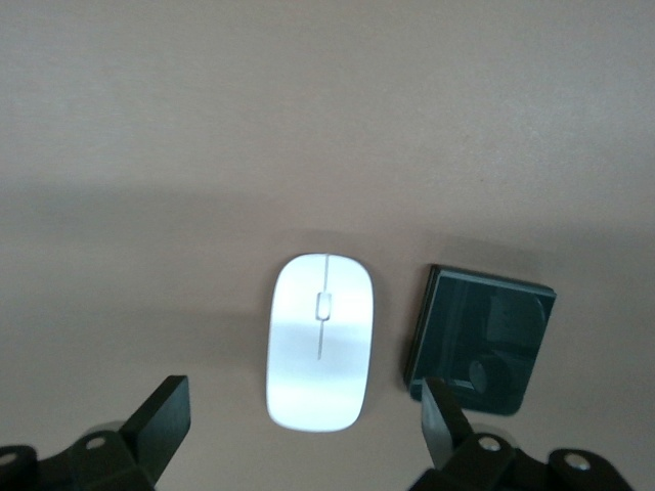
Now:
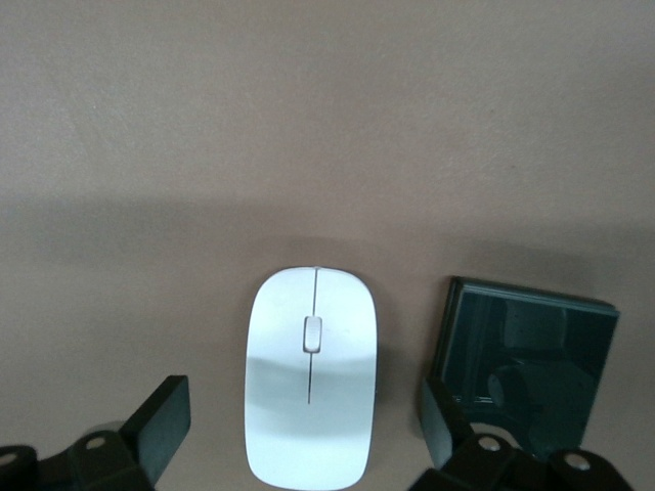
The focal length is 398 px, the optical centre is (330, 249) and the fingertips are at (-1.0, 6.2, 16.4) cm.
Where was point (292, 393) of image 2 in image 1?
[306, 352]
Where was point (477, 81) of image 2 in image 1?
[456, 113]
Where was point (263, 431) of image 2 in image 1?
[282, 381]
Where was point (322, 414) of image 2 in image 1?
[329, 370]
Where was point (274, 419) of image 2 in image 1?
[292, 372]
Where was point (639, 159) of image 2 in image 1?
[576, 178]
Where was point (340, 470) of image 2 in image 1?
[340, 414]
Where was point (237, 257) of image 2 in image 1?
[261, 244]
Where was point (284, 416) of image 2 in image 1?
[299, 370]
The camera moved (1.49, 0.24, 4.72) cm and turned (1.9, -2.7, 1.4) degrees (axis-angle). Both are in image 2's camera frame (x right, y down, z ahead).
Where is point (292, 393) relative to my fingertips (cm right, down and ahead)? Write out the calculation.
Match in image 1: (306, 352)
Lens distortion: small
With the camera's turn undone = (306, 352) rotated by (-1.9, 2.7, -1.4) degrees = (327, 366)
Parallax in x = 327 - 292 = 35 px
Pixels from centre = 327 - 330 = -3 px
Depth = (focal length × move right - pixels from centre × move ahead) / parallax = (398 × 1.49 - (-3) × 4.72) / 35 = (593.02 - (-14.16)) / 35 = 607.18 / 35 = 17.3 cm
Right of the camera = (x - centre x) × depth / focal length = (292 - 330) × 17.3 / 398 = -1.7 cm
Down from the camera = (y - centre y) × depth / focal length = (393 - 249) × 17.3 / 398 = 6.3 cm
Offset = (right, down, depth) - fingertips = (-1.7, 6.3, 17.3) - (-1.0, 6.2, 16.4) = (-0.7, 0.1, 0.9) cm
Between the fingers? maybe
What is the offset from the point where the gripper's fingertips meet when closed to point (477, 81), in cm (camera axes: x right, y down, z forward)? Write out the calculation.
Match in image 1: (456, 113)
Lens distortion: small
With the camera's turn undone = (456, 113) rotated by (-1.9, 2.7, -1.4) degrees = (472, 122)
Parallax in y = 122 - 81 = 41 px
Pixels from centre = 122 - 249 = -127 px
Depth = (focal length × move down - pixels from centre × move ahead) / parallax = (398 × 0.24 - (-127) × 4.72) / 41 = (95.52 - (-599.44)) / 41 = 694.96 / 41 = 17.0 cm
Right of the camera = (x - centre x) × depth / focal length = (477 - 330) × 17.0 / 398 = 6.3 cm
Down from the camera = (y - centre y) × depth / focal length = (81 - 249) × 17.0 / 398 = -7.2 cm
Offset = (right, down, depth) - fingertips = (6.3, -7.2, 17.0) - (-1.0, 6.2, 16.4) = (7.3, -13.4, 0.6) cm
Between the fingers? no
